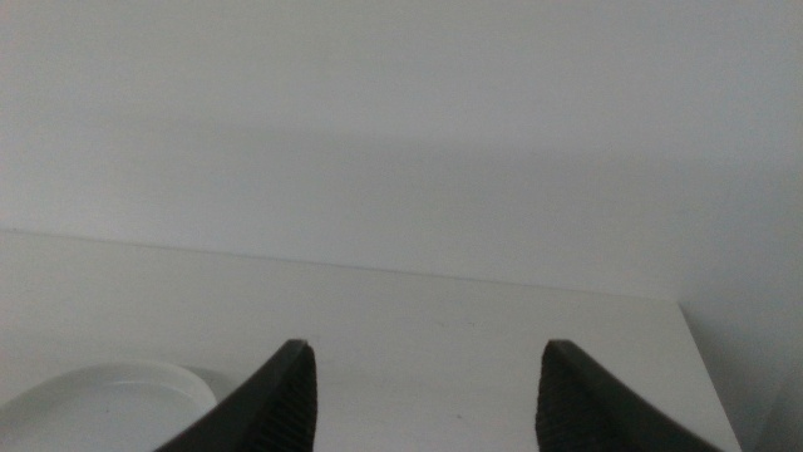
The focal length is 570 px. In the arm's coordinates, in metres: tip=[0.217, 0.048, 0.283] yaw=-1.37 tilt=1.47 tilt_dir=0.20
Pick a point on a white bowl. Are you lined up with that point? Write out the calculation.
White bowl: pixel (113, 401)
Spot straight below the gripper: below the picture
Error right in the picture: about -0.246 m
Error up in the picture: about 0.267 m
Picture right, in the arm's axes = (cos(yaw), sin(yaw)) = (cos(-1.37), sin(-1.37)) = (0.199, -0.980)
Picture up, in the arm's axes = (-sin(yaw), cos(yaw)) = (0.980, 0.199)
Move = error right * picture right + error up * picture up = -0.246 * (0.199, -0.980) + 0.267 * (0.980, 0.199) = (0.213, 0.294) m
Goal = tip + move = (0.217, 0.048) + (0.213, 0.294) = (0.430, 0.342) m
Length of the move = sqrt(0.213^2 + 0.294^2) = 0.363 m
Lined up (within 0.02 m)? 0.363 >= 0.02, so no
